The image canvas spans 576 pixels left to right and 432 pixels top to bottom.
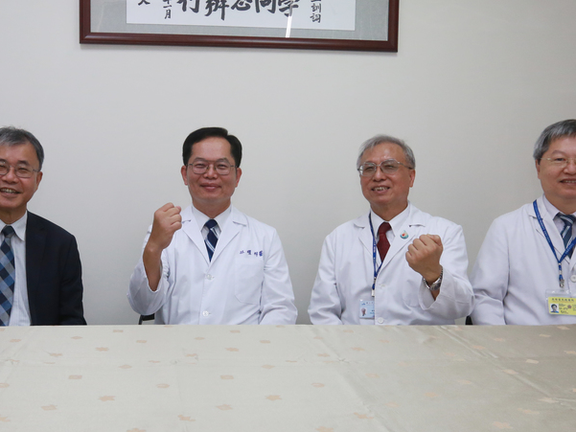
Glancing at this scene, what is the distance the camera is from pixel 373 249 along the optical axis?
7.98ft

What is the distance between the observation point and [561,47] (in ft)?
10.2

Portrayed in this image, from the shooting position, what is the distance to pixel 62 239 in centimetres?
217

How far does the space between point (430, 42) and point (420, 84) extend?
0.20 m

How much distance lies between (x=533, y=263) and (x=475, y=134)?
0.84 metres

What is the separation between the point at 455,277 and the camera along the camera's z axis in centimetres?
211

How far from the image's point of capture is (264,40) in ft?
8.98

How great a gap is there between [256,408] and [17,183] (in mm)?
1389

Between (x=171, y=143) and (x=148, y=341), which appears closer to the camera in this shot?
(x=148, y=341)

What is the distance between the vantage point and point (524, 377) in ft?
4.19

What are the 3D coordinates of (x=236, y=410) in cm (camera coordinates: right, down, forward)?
(-9, 33, 103)

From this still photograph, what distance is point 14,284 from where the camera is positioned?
6.77ft

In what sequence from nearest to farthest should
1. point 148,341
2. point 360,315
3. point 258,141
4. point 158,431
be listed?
point 158,431, point 148,341, point 360,315, point 258,141

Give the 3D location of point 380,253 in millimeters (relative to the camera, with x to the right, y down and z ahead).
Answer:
(350, 146, 2442)

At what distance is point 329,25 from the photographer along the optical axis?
2.81 meters

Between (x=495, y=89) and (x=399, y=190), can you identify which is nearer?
(x=399, y=190)

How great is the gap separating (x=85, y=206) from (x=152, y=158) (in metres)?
0.37

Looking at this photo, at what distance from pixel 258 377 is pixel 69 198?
1.72m

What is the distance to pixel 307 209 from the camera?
2878 mm

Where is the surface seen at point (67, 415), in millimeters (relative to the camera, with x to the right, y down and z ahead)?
(-364, 330, 963)

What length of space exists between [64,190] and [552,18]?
2.41 m

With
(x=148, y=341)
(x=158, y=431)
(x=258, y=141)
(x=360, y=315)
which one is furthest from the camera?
(x=258, y=141)

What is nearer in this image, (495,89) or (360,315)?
(360,315)
